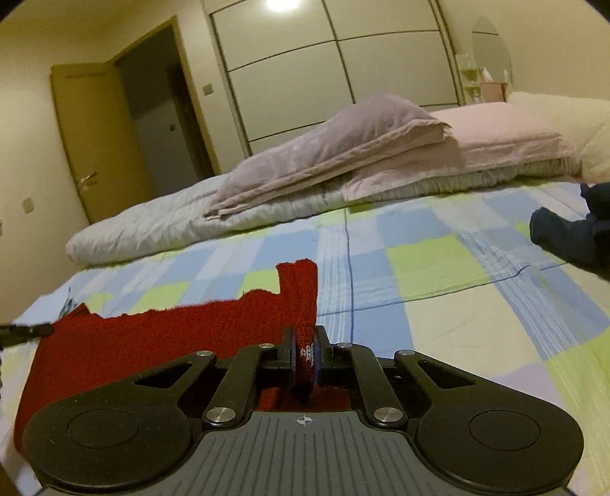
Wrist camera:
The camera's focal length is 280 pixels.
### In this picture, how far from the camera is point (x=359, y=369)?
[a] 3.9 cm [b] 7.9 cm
[b]

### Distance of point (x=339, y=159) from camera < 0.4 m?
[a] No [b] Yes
[a]

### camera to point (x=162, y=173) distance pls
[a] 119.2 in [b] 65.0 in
[a]

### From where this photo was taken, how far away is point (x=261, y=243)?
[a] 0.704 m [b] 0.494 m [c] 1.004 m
[a]

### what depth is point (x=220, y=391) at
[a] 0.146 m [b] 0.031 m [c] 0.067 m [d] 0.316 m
[c]

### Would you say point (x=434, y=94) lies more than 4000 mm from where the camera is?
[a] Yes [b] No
[b]

